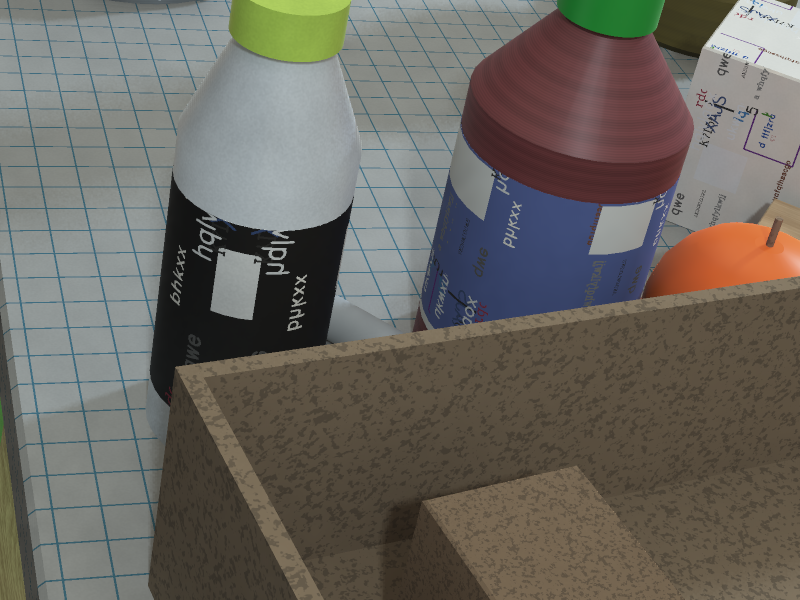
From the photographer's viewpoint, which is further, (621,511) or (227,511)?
(621,511)

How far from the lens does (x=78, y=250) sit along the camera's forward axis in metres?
0.55

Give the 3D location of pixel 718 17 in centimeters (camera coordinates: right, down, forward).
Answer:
(14.4, -12.8, 74.2)

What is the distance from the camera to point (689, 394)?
1.572 feet

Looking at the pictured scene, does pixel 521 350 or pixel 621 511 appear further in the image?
pixel 621 511

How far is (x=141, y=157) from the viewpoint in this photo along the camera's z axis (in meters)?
0.60

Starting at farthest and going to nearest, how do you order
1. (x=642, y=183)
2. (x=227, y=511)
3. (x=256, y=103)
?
(x=642, y=183), (x=256, y=103), (x=227, y=511)

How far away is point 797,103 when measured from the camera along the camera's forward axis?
23.20 inches

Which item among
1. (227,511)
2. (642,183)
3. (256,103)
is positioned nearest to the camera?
(227,511)

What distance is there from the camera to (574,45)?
1.529ft

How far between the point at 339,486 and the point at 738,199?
247 millimetres

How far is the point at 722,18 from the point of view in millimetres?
743

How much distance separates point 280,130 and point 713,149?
0.801 ft

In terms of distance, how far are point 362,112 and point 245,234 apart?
0.790ft

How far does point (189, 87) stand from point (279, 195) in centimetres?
24.3

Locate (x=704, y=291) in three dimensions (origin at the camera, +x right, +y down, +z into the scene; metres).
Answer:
(0.086, -0.002, 0.461)

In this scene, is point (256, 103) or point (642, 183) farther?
point (642, 183)

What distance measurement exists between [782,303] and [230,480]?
7.31 inches

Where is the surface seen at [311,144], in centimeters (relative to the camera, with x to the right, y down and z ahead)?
(-2.3, -4.0, 42.1)

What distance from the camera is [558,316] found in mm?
438

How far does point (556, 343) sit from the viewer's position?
439mm

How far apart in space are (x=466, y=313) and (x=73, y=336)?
12.3 cm

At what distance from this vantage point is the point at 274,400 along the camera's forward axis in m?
0.41
